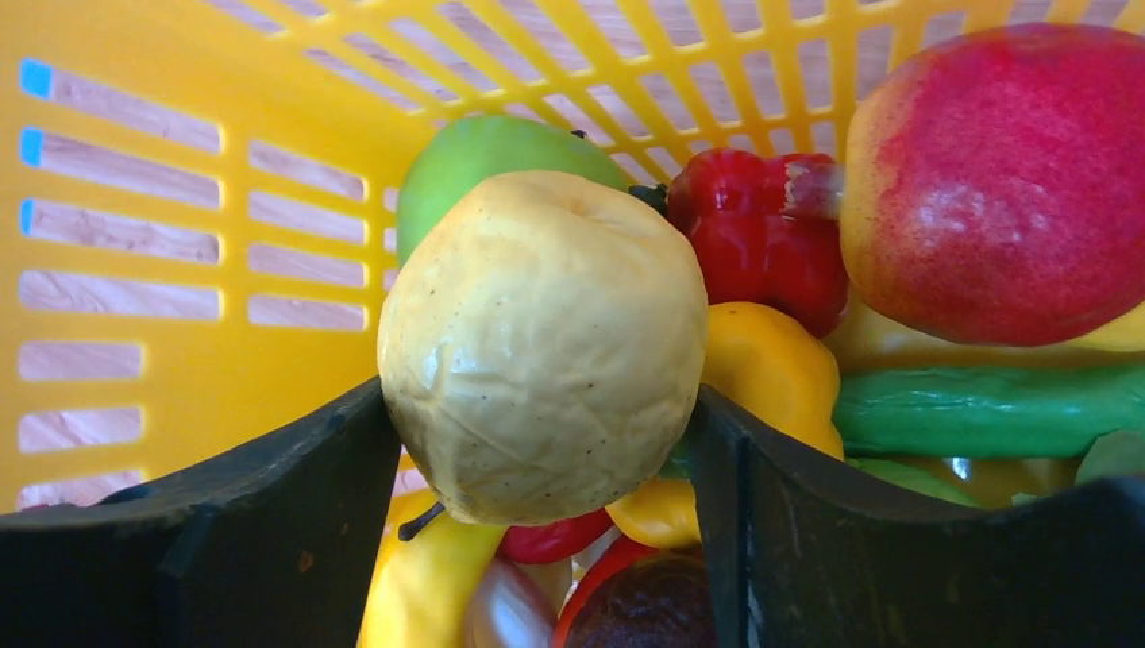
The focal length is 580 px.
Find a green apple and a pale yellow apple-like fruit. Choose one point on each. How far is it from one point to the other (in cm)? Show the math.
Green apple: pixel (466, 155), depth ≈ 16.9 cm
Pale yellow apple-like fruit: pixel (540, 338), depth ≈ 10.0 cm
Gap in the image plane ≈ 5.7 cm
Depth gap = 16.9 − 10.0 = 6.9 cm
Total distance = √(gap in the image plane² + depth gap²) = √(5.7² + 6.9²) = 8.9 cm
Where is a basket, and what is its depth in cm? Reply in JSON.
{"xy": [162, 270], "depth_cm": 14.4}
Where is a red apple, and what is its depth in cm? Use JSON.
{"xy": [999, 176], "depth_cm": 10.9}
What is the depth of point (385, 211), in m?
0.20
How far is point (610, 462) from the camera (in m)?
0.11
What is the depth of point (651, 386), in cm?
10.8
